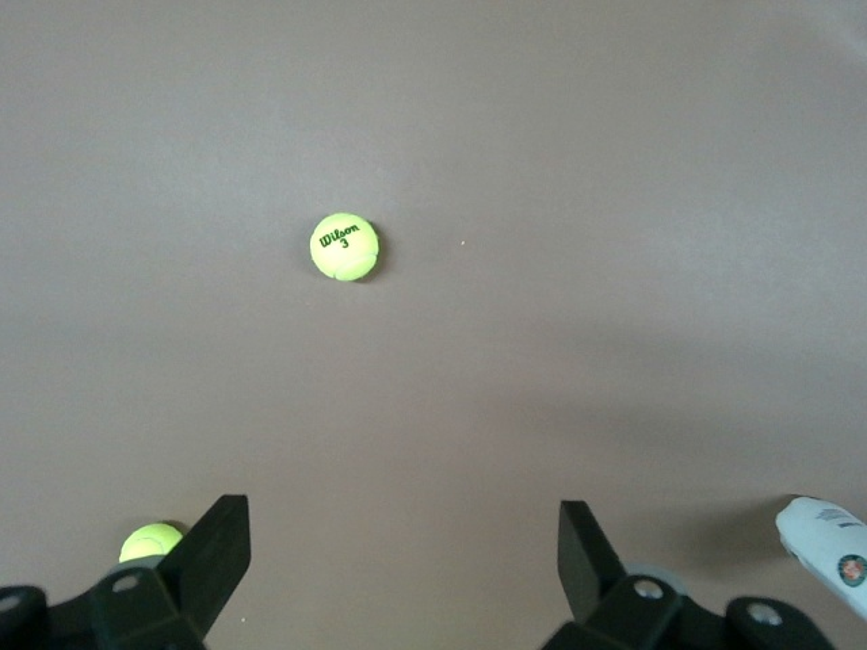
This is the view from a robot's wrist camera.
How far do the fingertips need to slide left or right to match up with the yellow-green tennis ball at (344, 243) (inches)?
Left 3.2 in
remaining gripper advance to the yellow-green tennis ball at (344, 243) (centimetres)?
About 36.2 cm
